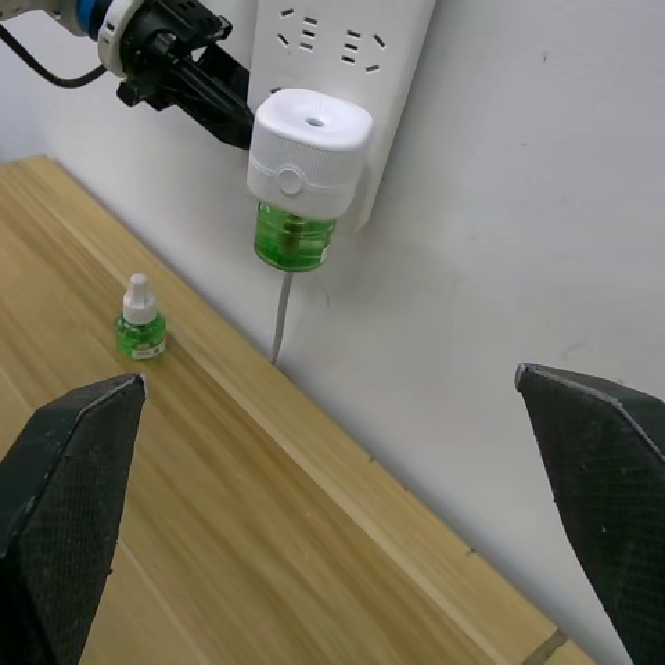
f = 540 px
Measuring distance in pixels from the image's bottom edge, which of the green liquid bottle at (293, 243) or the white cap at (311, 137) is farther?
Answer:
The white cap.
If the photo is trimmed a little at a time from the bottom, which of the green liquid bottle at (293, 243) or the white cap at (311, 137) gets cut off first?
Answer:
The green liquid bottle.
